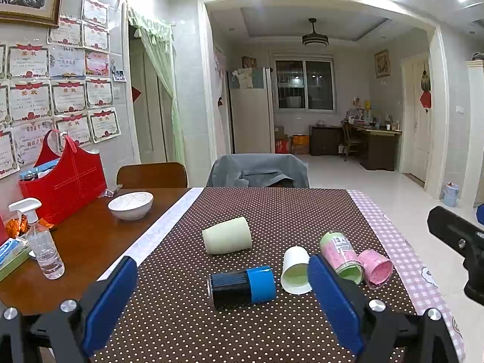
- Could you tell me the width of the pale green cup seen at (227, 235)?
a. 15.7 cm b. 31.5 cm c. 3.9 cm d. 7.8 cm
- d
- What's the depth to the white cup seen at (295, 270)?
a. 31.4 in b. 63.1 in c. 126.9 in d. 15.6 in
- d
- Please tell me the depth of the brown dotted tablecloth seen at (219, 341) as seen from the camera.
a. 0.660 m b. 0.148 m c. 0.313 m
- c
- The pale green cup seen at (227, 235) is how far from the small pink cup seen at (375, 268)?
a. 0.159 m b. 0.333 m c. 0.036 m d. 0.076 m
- b
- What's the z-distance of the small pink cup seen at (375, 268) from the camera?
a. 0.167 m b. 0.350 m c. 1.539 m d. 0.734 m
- b
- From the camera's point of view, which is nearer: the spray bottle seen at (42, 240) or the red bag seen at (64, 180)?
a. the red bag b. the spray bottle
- b
